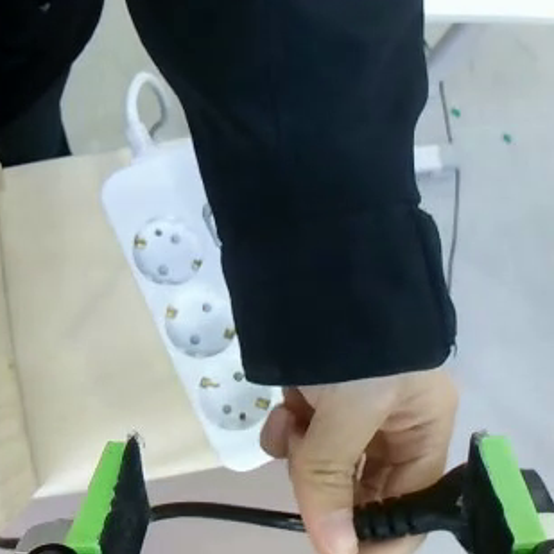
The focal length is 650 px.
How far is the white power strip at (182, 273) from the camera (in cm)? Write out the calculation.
True span ≈ 17.4 cm
Endpoints: (141, 156), (252, 466)
Apparent span = √((252 - 141)² + (466 - 156)²) = 329 px
Distance from the camera = focal length · true span / apparent span = 650 · 17.4 / 329 = 34.4 cm
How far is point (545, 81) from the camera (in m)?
1.537
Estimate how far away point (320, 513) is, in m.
0.225
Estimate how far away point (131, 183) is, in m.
0.336
